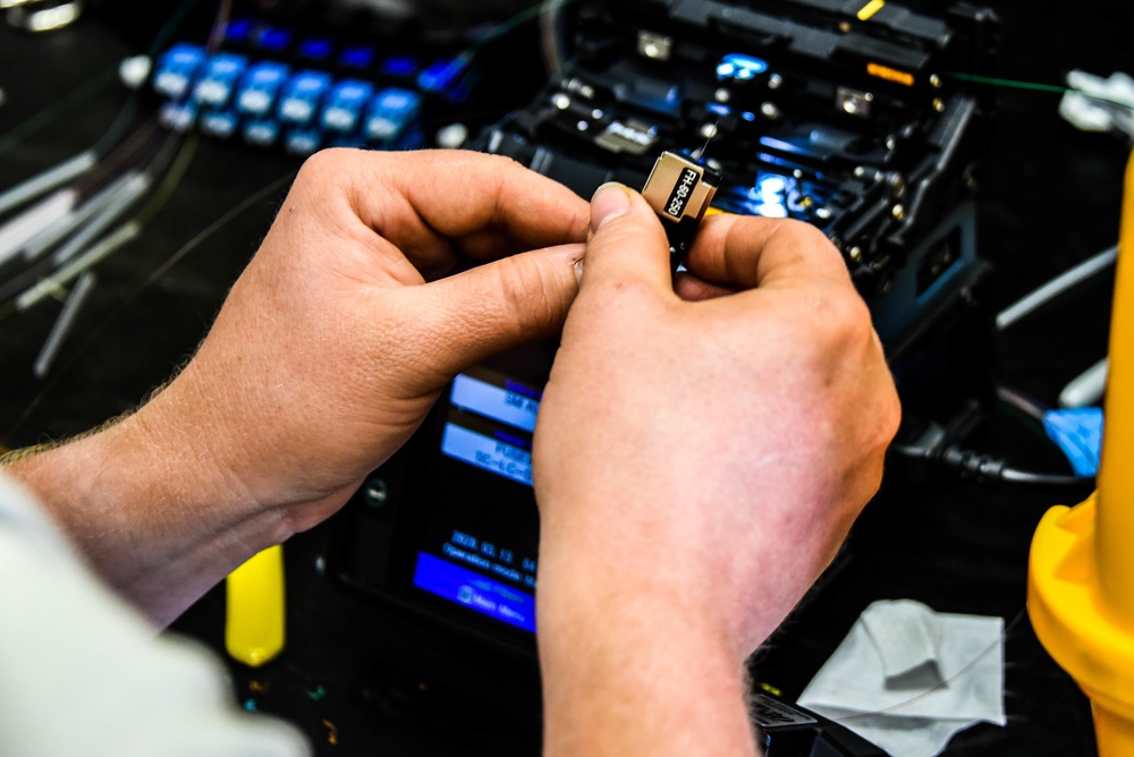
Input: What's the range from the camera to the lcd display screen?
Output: Approx. 69.8 cm.
